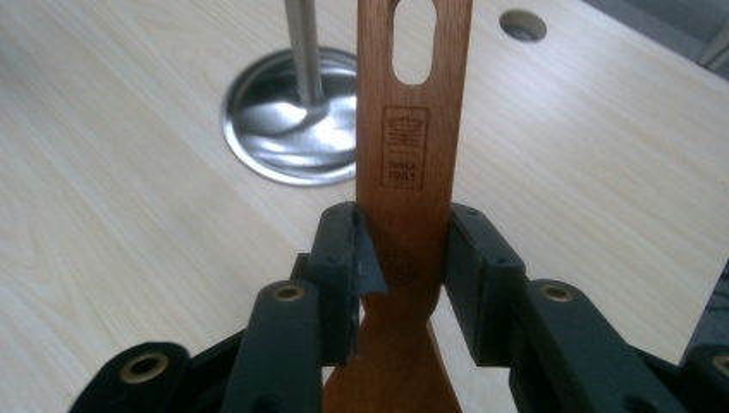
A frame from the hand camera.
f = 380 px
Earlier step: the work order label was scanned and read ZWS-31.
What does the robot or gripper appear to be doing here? It appears to be gripping a wooden utensil above a table.
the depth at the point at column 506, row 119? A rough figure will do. The camera is 32 cm from the point at column 506, row 119.
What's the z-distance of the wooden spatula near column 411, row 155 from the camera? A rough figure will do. Roughly 9 cm.
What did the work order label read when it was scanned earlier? It read ZWS-31.
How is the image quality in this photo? The picture is somewhat soft and low in detail, but the lighting is bright enough to see the main objects clearly.
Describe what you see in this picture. A dark gripper holds a brown wooden utensil with a slot in its handle over a light wood-grain table, with a shiny round metal base and upright post behind it.
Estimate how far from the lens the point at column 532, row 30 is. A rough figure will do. It's 38 cm away.
